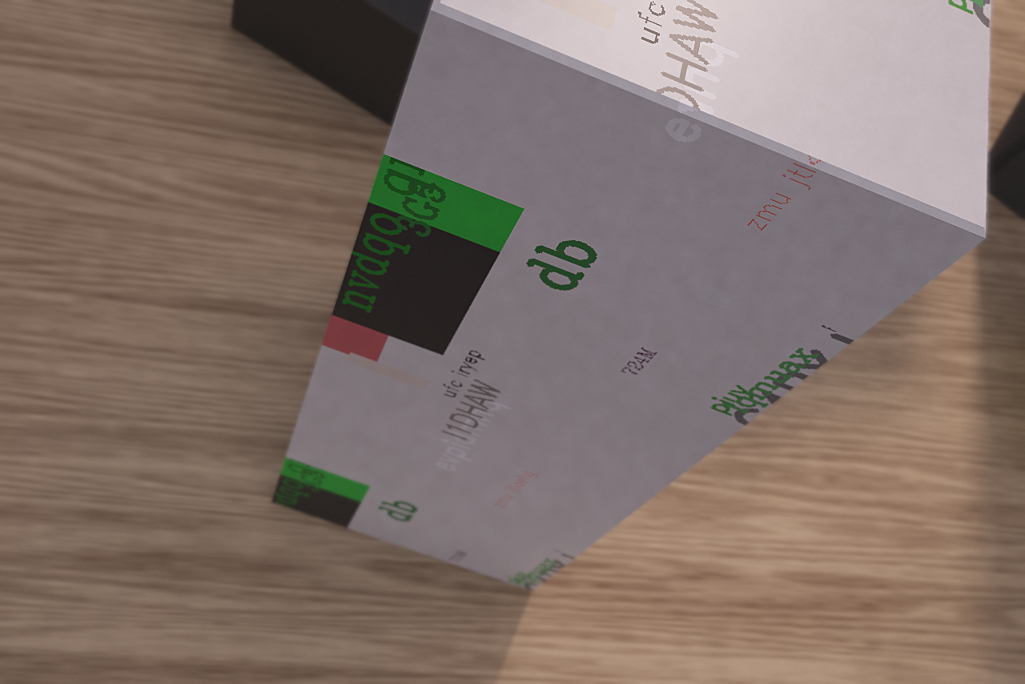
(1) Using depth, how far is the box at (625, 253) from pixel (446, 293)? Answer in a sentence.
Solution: My estimate is 3.4 cm.
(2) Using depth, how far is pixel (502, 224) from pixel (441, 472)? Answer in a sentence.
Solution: My estimate is 9.6 cm.
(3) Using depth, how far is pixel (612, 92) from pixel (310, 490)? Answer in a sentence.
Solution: My estimate is 16.7 cm.
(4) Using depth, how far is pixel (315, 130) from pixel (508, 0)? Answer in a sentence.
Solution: My estimate is 22.2 cm.
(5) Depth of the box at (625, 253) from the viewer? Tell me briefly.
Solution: Close to 15.7 cm.
